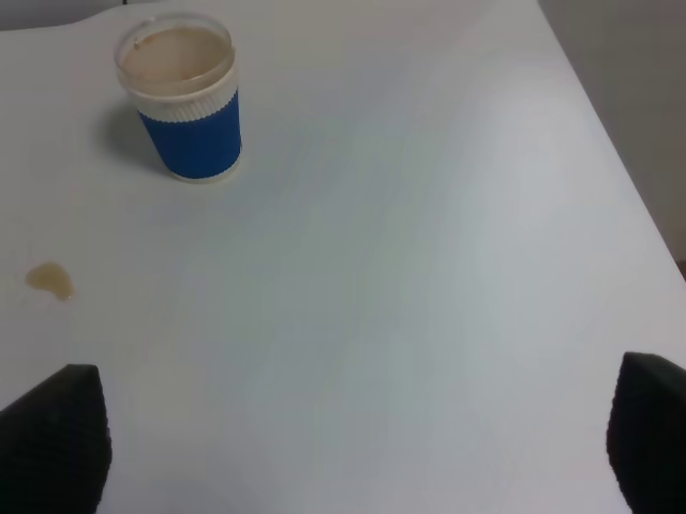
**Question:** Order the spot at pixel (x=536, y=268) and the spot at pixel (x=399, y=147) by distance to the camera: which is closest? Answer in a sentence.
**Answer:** The spot at pixel (x=536, y=268) is closer.

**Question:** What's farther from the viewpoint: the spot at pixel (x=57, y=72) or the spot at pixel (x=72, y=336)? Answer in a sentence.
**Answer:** The spot at pixel (x=57, y=72), it's more distant.

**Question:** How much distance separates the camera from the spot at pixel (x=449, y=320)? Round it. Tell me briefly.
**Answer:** 39 centimetres, roughly.

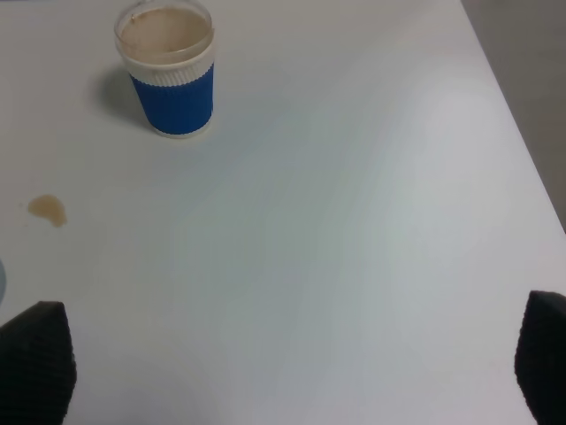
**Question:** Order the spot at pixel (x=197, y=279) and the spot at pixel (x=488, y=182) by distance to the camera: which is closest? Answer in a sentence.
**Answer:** The spot at pixel (x=197, y=279) is closer.

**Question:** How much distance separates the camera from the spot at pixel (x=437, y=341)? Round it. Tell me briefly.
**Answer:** 35 centimetres, roughly.

